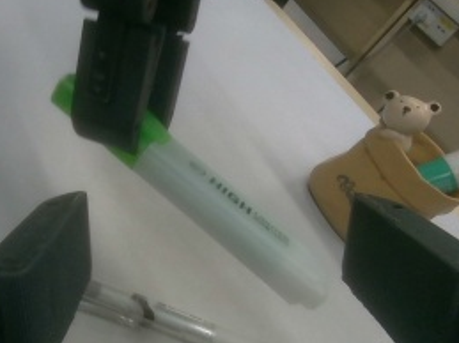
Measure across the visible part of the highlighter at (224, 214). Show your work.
True span ≈ 1.8 cm
Edges: (209, 233), (241, 195)
Span in pixels = √((241 − 209)² + (233 − 195)²) = 50 px
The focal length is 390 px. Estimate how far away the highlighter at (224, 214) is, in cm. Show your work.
Distance from the camera = focal length × true span ÷ span in pixels = 390 × 1.8 ÷ 50 = 14.0 cm
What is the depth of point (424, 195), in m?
0.249
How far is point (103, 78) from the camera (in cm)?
12.0
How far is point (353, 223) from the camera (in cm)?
9.6
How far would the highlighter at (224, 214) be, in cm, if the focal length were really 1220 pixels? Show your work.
Distance from the camera = focal length × true span ÷ span in pixels = 1220 × 1.8 ÷ 50 = 43.9 cm
